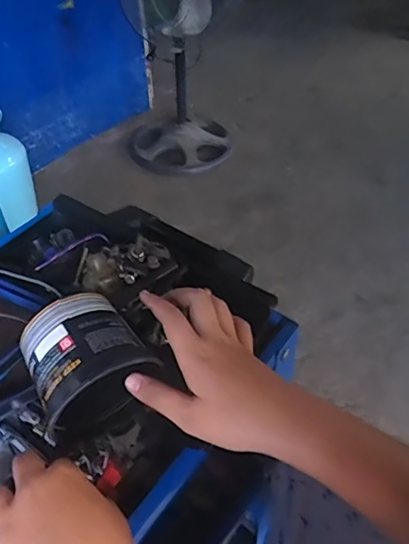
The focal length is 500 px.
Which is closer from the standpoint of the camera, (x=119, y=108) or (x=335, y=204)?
(x=335, y=204)

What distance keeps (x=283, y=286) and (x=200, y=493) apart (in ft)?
3.03

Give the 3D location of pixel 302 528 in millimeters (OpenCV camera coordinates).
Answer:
(99, 262, 541)

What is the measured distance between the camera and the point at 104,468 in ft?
1.40

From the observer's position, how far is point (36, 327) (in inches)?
16.17

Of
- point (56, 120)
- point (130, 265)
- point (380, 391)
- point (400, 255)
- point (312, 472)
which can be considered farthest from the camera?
point (56, 120)

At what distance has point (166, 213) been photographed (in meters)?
1.87

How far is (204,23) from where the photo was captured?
1489mm

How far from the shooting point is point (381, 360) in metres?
1.31

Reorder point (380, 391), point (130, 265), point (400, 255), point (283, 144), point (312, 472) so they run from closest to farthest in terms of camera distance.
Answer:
point (312, 472), point (130, 265), point (380, 391), point (400, 255), point (283, 144)

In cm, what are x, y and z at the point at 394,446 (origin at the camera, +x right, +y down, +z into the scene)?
(13.6, 12.4, 37.8)

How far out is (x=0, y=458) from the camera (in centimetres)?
42.8

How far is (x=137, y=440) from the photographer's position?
44.7 centimetres

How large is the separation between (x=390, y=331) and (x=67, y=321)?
3.731 feet

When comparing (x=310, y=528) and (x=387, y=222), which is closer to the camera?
(x=310, y=528)

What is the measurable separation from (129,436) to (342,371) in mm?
936

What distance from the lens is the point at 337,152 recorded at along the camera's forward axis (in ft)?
6.65

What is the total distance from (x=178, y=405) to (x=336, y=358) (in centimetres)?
99.1

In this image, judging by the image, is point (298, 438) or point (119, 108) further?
point (119, 108)

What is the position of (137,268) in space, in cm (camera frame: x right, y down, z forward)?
(-6.6, -0.4, 49.2)

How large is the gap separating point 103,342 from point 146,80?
1.70 meters

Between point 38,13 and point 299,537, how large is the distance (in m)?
1.54

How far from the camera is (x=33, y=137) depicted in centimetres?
168.5
